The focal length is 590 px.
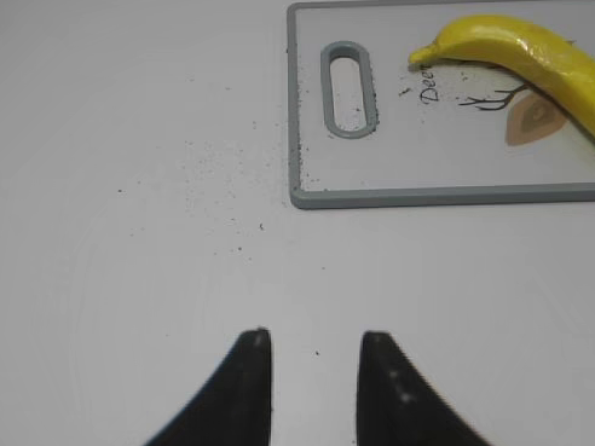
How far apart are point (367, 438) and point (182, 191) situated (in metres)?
0.33

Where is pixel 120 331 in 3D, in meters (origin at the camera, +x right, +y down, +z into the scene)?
(-0.106, 0.065, 0.359)

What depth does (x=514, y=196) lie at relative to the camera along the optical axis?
39.9 centimetres

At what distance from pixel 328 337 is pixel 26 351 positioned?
7.02 inches

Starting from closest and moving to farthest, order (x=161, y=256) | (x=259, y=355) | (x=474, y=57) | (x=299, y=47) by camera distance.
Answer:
1. (x=259, y=355)
2. (x=161, y=256)
3. (x=474, y=57)
4. (x=299, y=47)

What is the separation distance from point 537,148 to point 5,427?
0.38m

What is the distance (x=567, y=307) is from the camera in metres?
0.35

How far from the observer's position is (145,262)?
1.269ft

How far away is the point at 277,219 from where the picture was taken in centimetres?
40.2

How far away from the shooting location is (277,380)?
335 millimetres

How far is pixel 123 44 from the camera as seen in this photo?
523 mm

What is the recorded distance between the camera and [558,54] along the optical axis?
0.43m

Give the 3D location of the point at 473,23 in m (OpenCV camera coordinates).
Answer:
(0.135, -0.154, 0.457)

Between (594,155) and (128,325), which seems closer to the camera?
(128,325)

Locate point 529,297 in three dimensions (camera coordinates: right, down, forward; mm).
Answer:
(139, 45, 357)

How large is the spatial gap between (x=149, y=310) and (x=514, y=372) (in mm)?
216

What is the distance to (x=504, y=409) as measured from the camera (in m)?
0.32

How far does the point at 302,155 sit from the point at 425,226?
103 millimetres

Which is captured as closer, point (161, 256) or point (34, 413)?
point (34, 413)

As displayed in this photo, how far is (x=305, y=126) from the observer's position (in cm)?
44.6

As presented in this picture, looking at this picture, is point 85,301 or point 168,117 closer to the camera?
point 85,301

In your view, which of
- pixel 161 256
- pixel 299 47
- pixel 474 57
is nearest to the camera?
pixel 161 256

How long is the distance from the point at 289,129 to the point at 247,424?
0.37m
